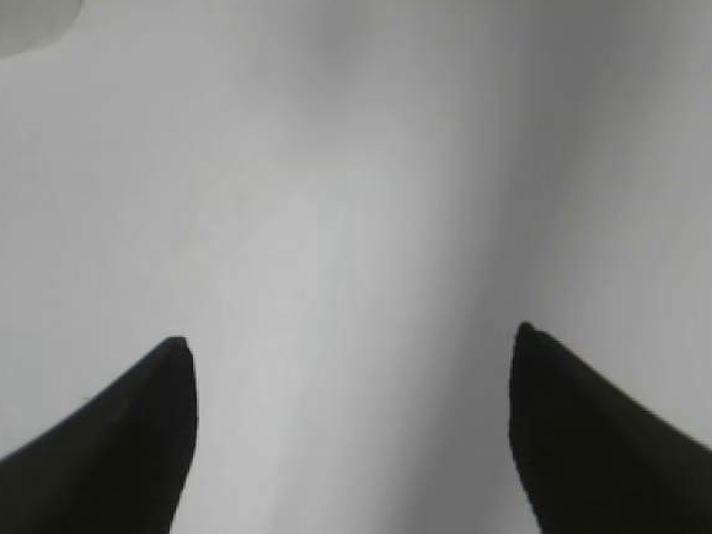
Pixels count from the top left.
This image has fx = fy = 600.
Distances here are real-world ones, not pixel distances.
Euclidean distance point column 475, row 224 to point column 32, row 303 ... 193 millimetres.
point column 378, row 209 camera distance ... 246 millimetres.
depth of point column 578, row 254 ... 250 millimetres.
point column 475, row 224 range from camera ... 247 millimetres.
